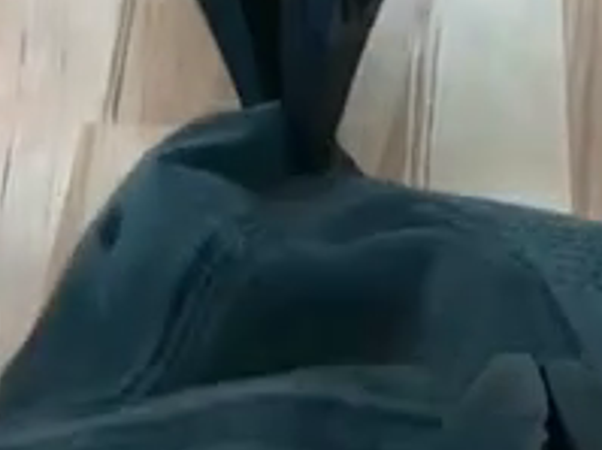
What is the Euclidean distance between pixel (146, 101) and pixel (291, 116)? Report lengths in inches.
Measured in 3D, the distance from pixel (146, 101) to pixel (291, 116) is 2.3in.
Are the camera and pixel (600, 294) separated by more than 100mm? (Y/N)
Y
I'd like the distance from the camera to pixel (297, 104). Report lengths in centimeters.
From the viewpoint of this photo, pixel (297, 104) is 23.9cm away.
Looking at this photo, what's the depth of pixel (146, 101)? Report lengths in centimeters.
Relative to the camera, pixel (146, 101) sits at a depth of 28.2cm.
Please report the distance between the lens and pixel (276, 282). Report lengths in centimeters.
Pixel (276, 282) sits 22.3cm from the camera.
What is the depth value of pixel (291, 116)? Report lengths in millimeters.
In camera coordinates, pixel (291, 116) has a depth of 241mm.
